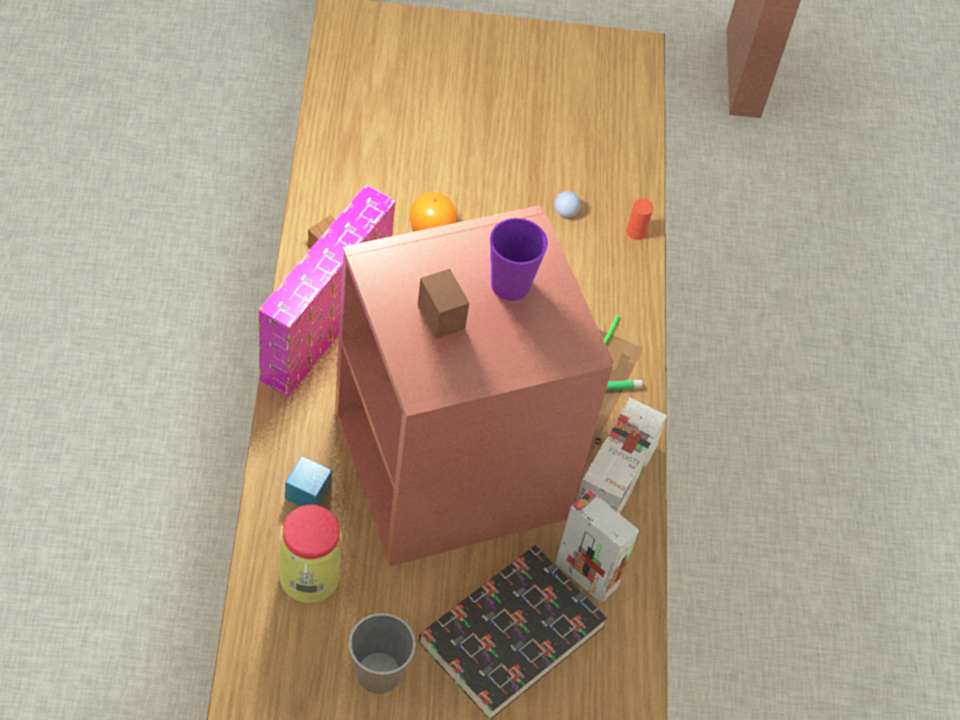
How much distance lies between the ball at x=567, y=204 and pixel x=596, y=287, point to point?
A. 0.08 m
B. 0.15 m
B
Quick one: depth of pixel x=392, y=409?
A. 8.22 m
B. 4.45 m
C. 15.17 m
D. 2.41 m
D
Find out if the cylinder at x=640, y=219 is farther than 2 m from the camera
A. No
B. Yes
B
